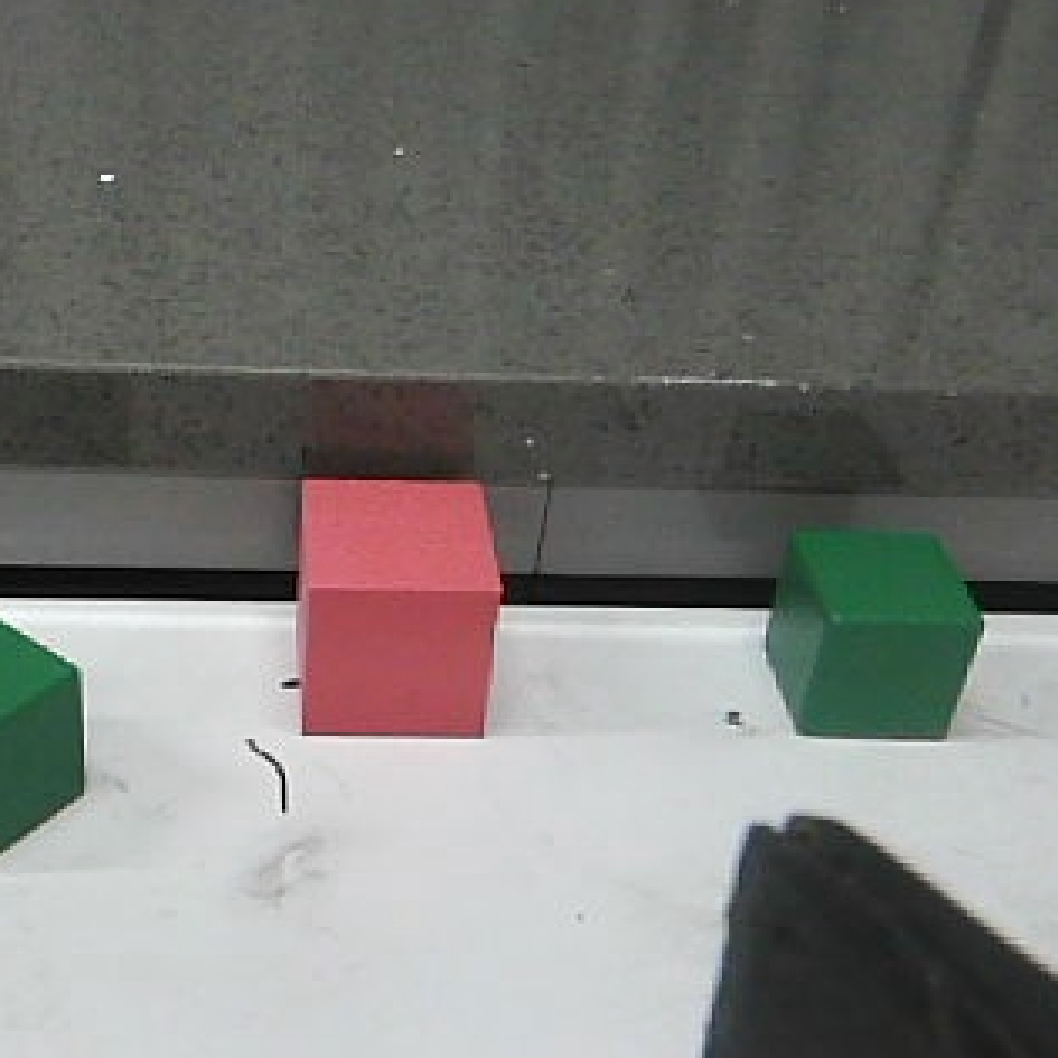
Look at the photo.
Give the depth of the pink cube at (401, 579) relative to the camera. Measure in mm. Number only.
500
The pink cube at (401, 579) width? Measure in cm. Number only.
6
